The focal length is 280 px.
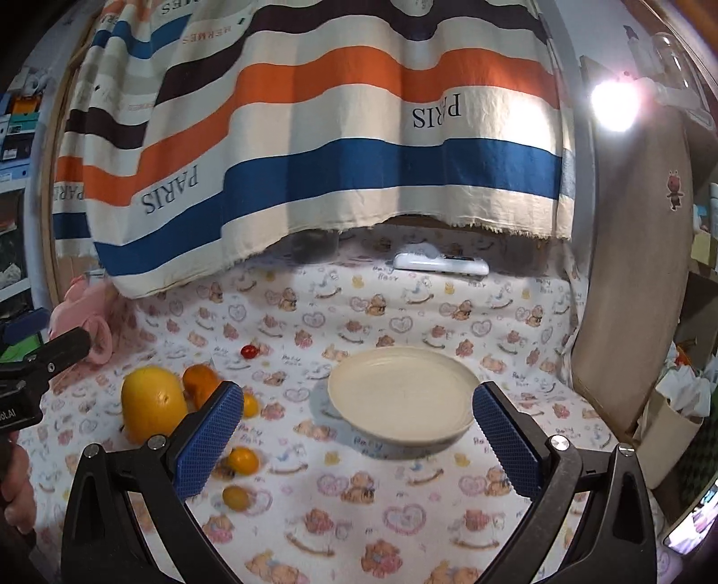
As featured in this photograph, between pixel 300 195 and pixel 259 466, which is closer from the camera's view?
pixel 259 466

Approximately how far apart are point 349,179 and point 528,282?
0.308 m

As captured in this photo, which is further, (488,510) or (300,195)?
(300,195)

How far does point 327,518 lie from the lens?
17.5 centimetres

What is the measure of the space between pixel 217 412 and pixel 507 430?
99mm

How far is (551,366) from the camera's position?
16.29 inches

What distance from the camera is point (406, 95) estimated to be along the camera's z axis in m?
0.327

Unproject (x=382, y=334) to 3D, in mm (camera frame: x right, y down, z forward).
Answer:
(36, 49, 427)

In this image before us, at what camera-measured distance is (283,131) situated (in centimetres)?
29.9

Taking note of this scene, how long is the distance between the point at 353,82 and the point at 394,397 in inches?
15.62

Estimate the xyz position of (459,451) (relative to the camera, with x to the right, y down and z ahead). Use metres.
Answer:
(0.106, 0.156, 0.247)

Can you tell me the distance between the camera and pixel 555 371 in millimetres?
412

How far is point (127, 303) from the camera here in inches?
17.86

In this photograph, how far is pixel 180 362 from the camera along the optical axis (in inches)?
15.15

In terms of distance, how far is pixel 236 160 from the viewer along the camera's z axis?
27.2 centimetres

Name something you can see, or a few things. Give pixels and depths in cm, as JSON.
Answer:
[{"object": "orange", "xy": [202, 382], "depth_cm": 29.6}, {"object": "white plate", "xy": [402, 391], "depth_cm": 34.4}, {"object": "large yellow fruit", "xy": [153, 404], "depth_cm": 19.3}, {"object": "lone red fruit", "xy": [249, 351], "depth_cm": 41.3}]

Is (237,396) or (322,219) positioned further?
(322,219)

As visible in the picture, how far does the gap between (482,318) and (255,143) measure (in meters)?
0.403
